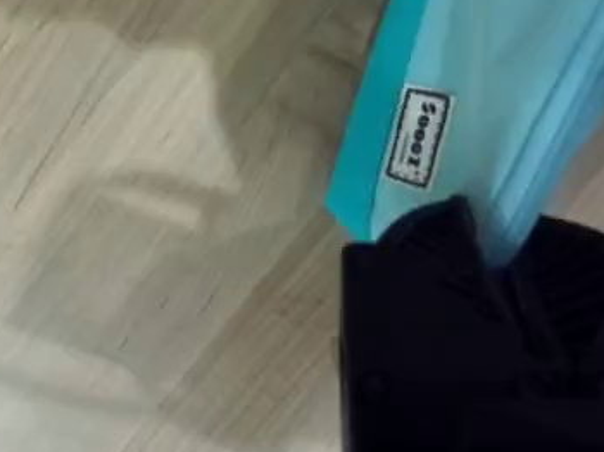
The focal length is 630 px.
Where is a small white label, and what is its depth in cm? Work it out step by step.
Location: (425, 107)
Edge pixels: (406, 184), (429, 90)
Apparent size = √((429 − 406)² + (184 − 90)²) = 97 px
Real size ≈ 3.3 cm
Distance = focal length × real size ÷ apparent size = 630 × 3.3 ÷ 97 = 21.4 cm
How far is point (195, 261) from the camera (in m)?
0.249
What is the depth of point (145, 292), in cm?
24.7
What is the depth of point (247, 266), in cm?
25.4
